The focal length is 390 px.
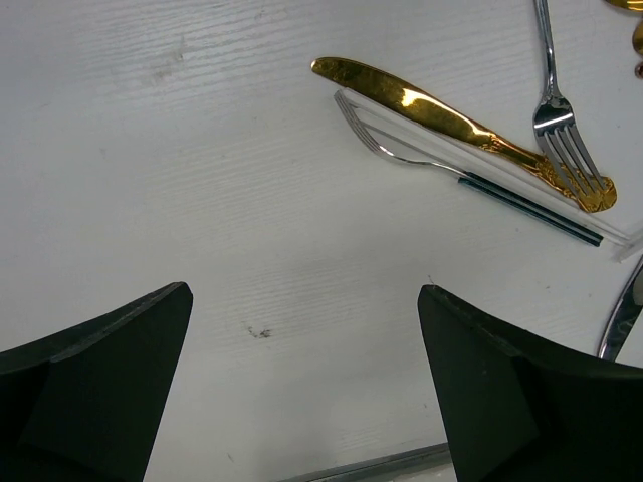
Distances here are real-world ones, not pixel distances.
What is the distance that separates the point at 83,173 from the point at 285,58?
14.8 centimetres

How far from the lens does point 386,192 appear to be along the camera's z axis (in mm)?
264

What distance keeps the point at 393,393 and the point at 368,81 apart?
0.756 ft

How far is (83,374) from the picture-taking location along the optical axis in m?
0.084

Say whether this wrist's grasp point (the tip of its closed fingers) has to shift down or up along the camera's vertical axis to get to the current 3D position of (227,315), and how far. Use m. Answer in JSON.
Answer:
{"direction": "down", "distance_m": 0.033}

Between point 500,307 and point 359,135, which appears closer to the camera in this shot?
point 359,135

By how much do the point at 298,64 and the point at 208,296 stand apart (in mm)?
166

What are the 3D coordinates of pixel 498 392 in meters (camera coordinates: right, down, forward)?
(0.039, 0.031, 0.084)

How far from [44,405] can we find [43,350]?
1.4 centimetres

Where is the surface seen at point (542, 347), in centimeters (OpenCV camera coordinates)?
(4.9, 2.2, 8.5)

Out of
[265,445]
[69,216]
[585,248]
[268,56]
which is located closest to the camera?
[268,56]

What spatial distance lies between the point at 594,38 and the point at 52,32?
32.9cm

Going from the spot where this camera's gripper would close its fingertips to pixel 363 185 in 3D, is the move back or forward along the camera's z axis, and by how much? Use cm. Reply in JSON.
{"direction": "forward", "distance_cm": 11.3}

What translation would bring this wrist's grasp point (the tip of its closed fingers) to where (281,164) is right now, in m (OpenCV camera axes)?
(-0.018, -0.071, 0.106)

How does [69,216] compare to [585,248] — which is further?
[585,248]

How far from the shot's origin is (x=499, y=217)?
0.273 m

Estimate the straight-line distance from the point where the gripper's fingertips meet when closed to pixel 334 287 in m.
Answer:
0.134

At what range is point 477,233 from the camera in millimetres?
276

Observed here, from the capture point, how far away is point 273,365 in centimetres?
29.8

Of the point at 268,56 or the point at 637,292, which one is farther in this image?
the point at 637,292

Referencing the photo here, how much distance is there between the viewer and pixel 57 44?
0.752 ft

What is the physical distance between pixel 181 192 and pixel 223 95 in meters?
0.067

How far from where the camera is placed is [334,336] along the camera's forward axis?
11.56 inches

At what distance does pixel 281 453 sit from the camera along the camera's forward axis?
0.321m

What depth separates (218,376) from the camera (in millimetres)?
298

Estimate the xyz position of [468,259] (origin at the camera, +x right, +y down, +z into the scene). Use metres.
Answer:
(0.109, 0.009, 0.281)

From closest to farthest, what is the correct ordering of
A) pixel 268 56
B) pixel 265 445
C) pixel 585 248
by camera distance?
pixel 268 56 → pixel 585 248 → pixel 265 445
